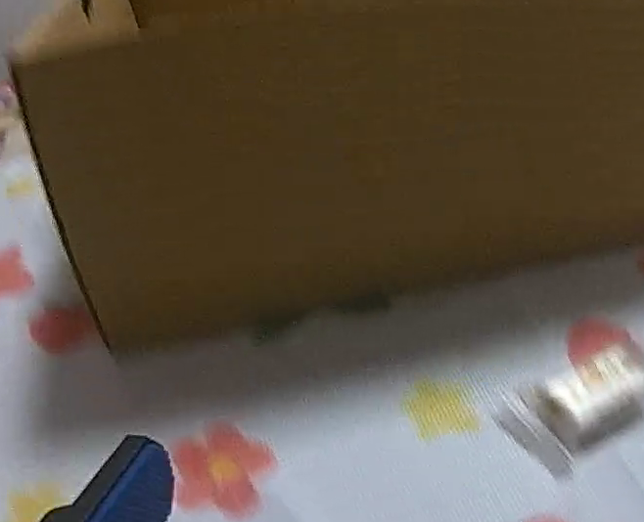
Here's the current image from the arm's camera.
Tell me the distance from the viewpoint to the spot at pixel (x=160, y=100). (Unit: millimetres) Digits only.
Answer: 165
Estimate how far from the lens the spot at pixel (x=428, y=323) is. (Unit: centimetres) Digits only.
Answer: 23.0
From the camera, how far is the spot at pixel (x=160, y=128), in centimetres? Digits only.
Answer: 17.0
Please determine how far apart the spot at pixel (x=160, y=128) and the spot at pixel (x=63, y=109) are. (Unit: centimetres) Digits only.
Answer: 3.0
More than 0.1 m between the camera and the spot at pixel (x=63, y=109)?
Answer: Yep
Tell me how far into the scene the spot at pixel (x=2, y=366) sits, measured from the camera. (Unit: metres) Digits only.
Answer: 0.223
